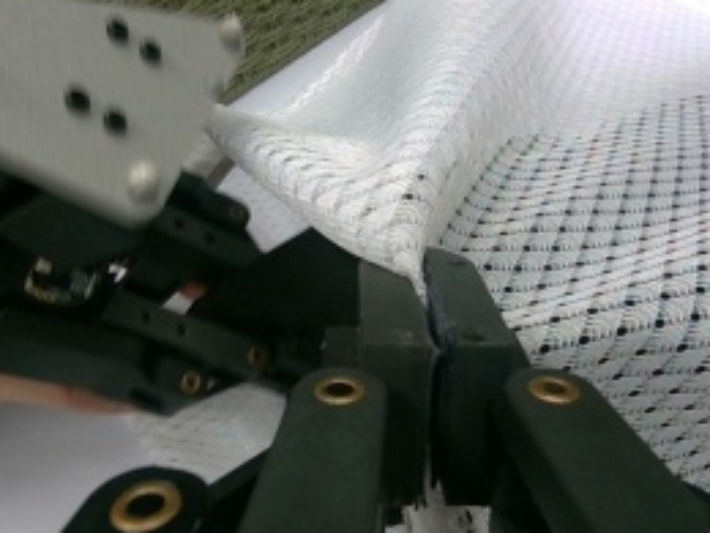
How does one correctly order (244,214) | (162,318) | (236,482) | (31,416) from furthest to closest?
(31,416) → (244,214) → (162,318) → (236,482)

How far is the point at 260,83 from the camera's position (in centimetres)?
34.5

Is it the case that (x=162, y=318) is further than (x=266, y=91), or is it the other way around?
(x=266, y=91)

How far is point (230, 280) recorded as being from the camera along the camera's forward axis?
18.1cm

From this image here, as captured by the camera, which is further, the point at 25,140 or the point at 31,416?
the point at 31,416

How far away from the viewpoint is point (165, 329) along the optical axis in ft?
0.536

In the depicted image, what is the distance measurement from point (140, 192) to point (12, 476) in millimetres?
174

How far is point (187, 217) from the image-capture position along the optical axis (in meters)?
0.178

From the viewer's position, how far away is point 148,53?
118 millimetres

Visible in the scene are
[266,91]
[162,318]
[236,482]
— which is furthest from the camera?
[266,91]

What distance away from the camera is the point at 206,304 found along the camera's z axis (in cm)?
18.2

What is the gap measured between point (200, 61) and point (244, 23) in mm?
213

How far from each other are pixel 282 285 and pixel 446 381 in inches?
4.11

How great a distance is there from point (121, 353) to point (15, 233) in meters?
0.042

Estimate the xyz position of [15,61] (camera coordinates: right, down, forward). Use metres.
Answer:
(-0.057, -0.034, 0.099)

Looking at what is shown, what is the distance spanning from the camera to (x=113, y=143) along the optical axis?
0.107 m

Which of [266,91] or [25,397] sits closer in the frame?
[25,397]

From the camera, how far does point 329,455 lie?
0.061 m

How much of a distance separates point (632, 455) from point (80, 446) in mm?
217

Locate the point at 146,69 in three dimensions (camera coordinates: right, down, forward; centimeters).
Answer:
(-4.1, -3.9, 11.6)

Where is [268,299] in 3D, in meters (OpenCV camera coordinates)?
(-0.026, 0.010, 0.179)

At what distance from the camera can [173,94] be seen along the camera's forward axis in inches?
4.68

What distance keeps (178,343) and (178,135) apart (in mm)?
69
